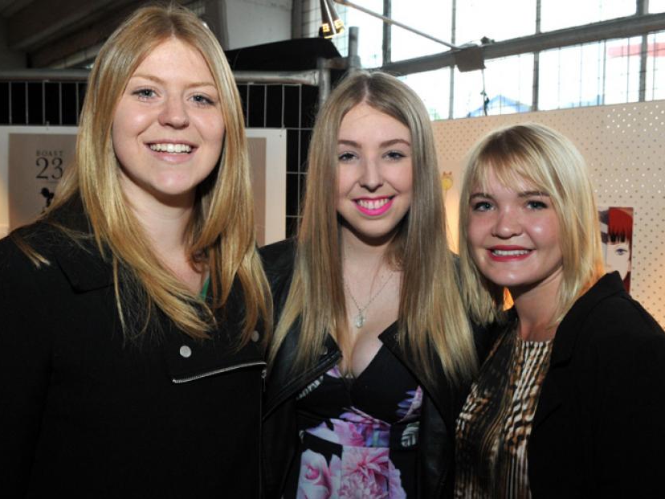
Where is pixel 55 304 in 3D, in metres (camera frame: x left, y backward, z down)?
(0.54, -1.21, 0.11)

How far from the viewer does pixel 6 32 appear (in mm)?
16501

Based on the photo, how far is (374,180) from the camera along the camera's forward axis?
193cm

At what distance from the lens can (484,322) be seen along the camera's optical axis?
2055mm

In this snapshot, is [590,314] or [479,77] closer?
[590,314]

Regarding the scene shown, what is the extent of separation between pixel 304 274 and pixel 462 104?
28.0ft

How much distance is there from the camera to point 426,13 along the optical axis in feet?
34.0

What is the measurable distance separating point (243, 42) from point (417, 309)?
33.0ft

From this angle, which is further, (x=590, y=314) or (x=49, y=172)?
(x=49, y=172)

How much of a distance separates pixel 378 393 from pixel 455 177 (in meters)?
2.00

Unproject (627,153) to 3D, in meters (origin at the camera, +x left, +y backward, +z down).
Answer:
(-1.32, -2.82, -0.43)

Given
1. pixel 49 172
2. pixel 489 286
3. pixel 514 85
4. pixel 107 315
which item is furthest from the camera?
pixel 514 85

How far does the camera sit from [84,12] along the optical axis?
1326 centimetres

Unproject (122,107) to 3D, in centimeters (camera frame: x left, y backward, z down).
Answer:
(47, -139, -32)

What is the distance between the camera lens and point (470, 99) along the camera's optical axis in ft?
32.9

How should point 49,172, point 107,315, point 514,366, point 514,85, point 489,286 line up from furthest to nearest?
point 514,85 → point 49,172 → point 489,286 → point 514,366 → point 107,315

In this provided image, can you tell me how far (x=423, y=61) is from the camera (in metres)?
7.57

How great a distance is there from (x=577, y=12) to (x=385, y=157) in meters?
8.08

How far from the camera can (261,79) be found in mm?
3551

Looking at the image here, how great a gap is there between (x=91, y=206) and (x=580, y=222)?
121cm

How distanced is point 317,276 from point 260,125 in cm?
186

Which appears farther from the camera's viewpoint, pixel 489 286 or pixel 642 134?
pixel 642 134

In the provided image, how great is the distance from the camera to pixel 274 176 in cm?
358
